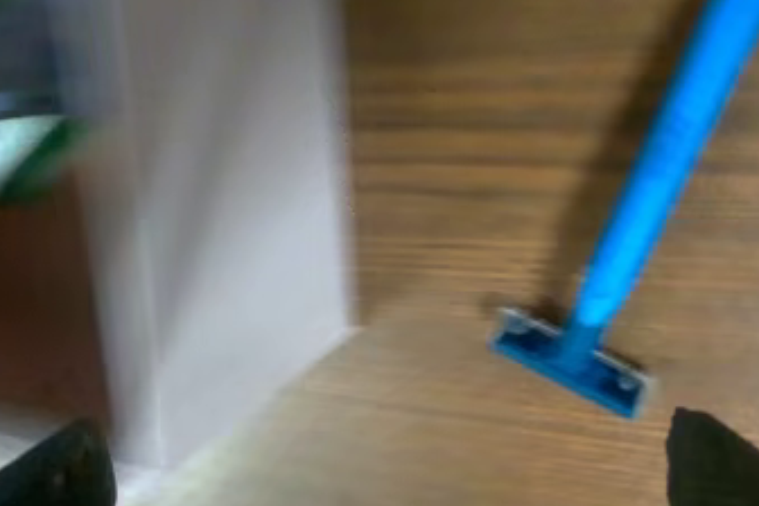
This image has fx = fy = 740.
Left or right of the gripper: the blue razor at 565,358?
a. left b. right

b

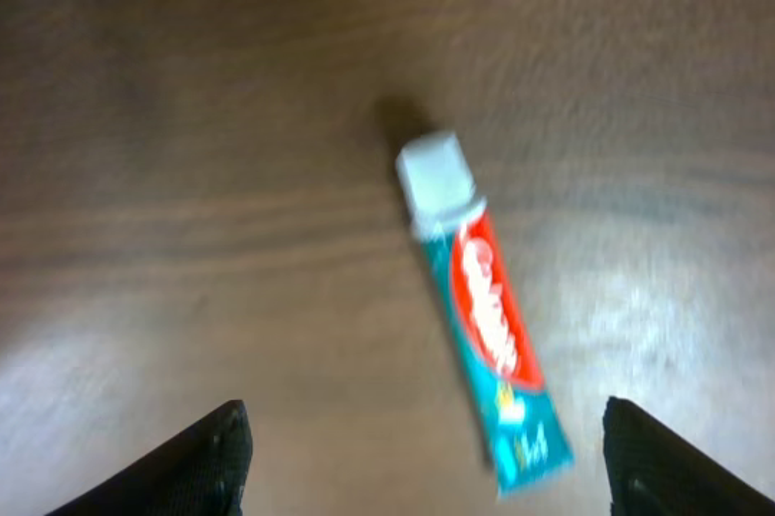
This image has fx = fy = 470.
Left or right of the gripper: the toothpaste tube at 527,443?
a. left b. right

b

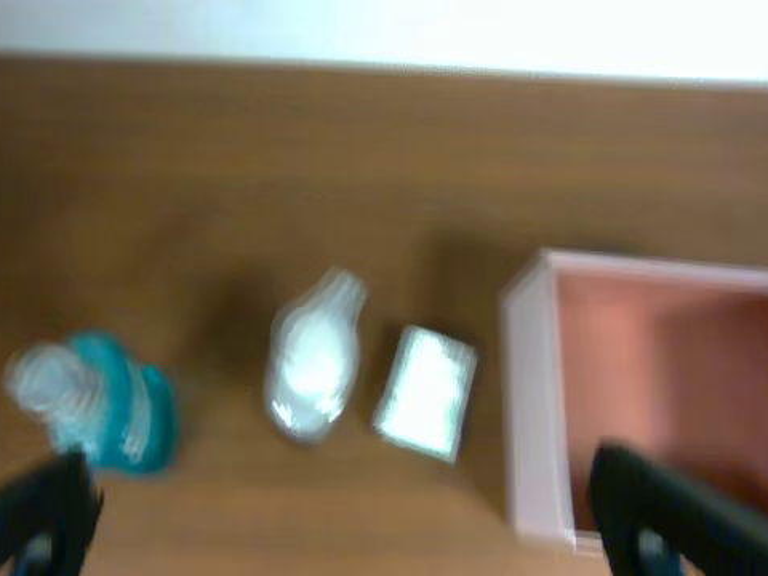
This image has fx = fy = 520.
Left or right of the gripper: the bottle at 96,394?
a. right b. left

b

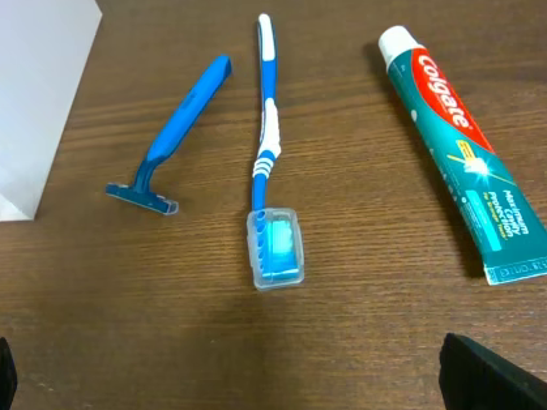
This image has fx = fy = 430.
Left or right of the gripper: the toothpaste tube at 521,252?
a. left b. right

b

